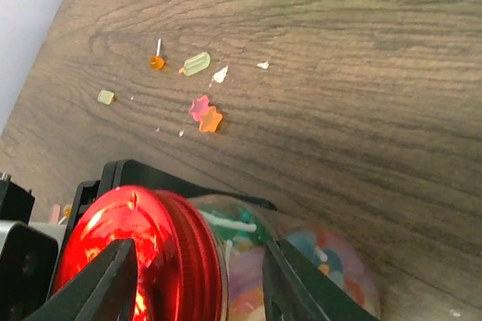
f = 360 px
Horizontally speaking, is the orange star located at <211, 118> right of the tool tip? Answer: yes
Is the lid located at <177, 314> less than 0.03 m from the gripper's fingertips? Answer: yes
Along the gripper's pointing direction, how far is the fingertip plane from the orange star located at <211, 118>? Answer: 0.190 m
